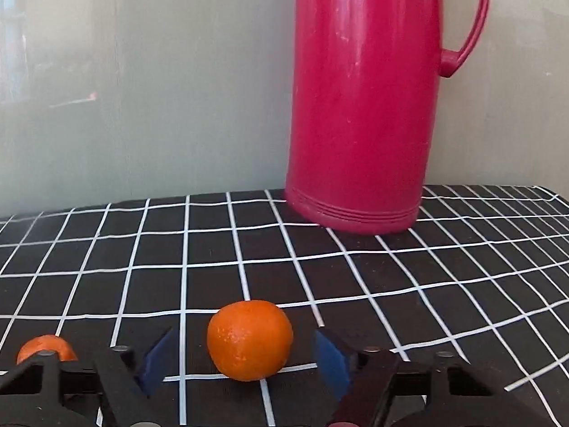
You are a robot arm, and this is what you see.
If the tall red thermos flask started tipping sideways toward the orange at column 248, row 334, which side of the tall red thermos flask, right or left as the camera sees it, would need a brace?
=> Left
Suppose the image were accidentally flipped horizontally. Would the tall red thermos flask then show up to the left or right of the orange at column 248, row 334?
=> Left
